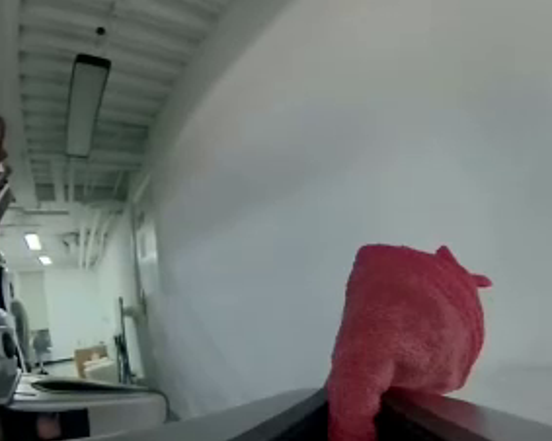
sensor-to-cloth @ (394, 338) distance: 89 mm
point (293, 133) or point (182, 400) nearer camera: Point (293, 133)
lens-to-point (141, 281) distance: 2675 mm
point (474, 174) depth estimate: 472 mm
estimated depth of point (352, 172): 733 mm
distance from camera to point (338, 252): 766 mm
